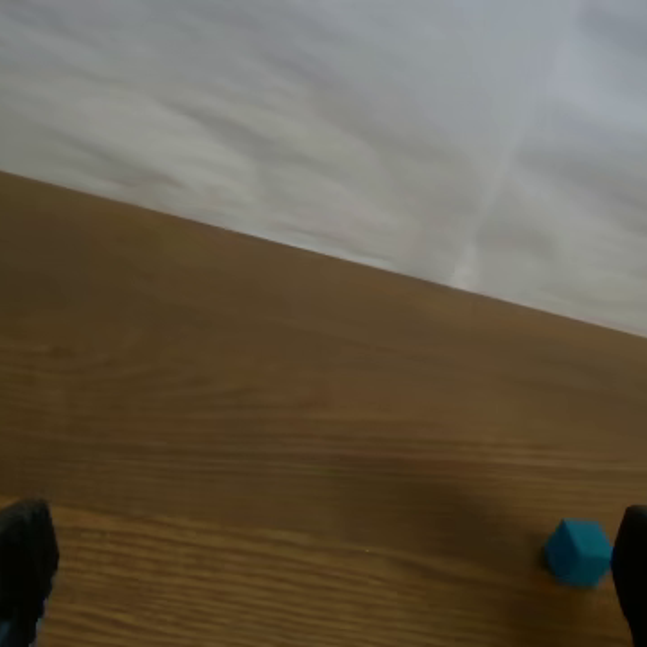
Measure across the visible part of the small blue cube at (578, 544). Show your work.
True size ≈ 3.7 cm
Edge pixels: (573, 584), (582, 520)
Apparent size = √((582 − 573)² + (584 − 520)²) = 65 px
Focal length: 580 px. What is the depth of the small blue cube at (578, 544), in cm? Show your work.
Distance from the camera = focal length × true size / apparent size = 580 × 3.7 / 65 = 33.0 cm
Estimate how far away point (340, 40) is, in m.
0.533
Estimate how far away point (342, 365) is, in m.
0.466
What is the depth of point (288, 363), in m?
0.445
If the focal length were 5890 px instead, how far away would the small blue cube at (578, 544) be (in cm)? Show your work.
Distance from the camera = focal length × true size / apparent size = 5890 × 3.7 / 65 = 335.3 cm
